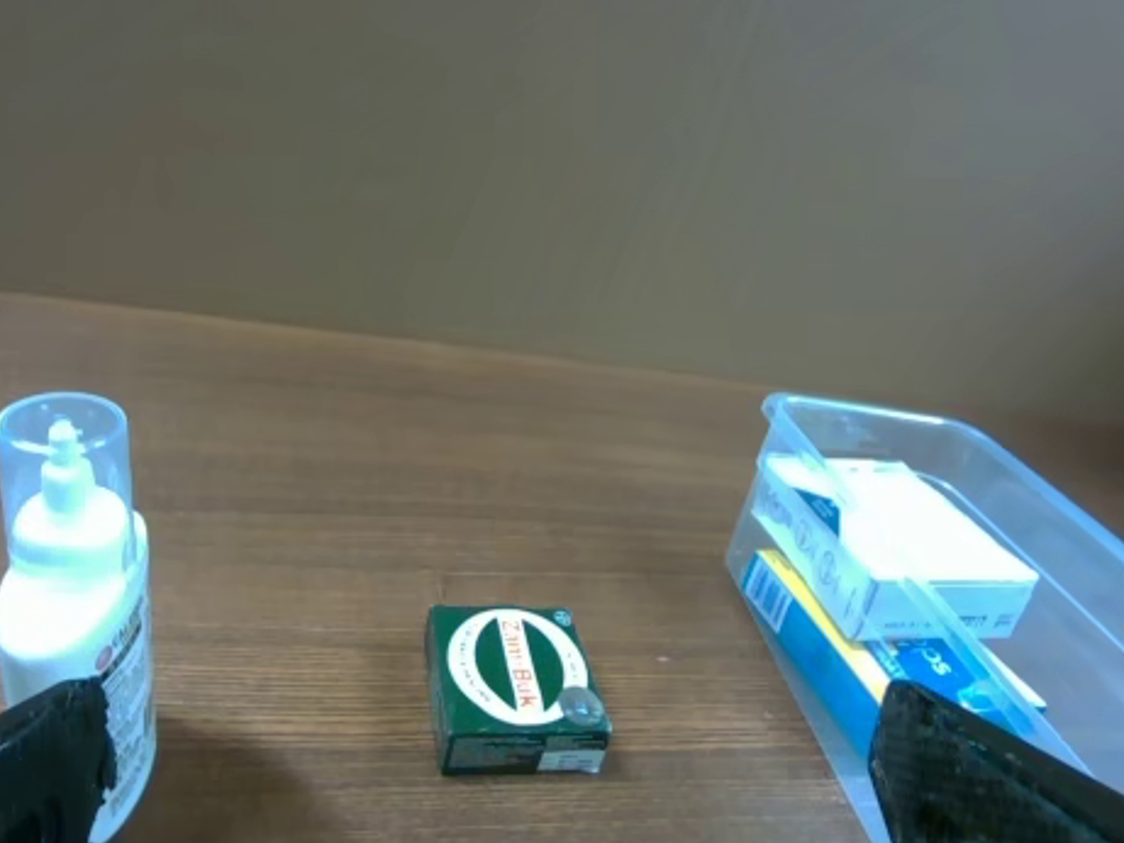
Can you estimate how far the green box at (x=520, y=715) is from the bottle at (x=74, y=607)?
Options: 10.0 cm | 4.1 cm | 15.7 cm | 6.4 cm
15.7 cm

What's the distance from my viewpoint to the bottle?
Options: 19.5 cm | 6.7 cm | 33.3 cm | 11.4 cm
19.5 cm

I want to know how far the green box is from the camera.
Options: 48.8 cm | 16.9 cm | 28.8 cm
28.8 cm

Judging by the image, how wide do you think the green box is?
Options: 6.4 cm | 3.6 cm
6.4 cm

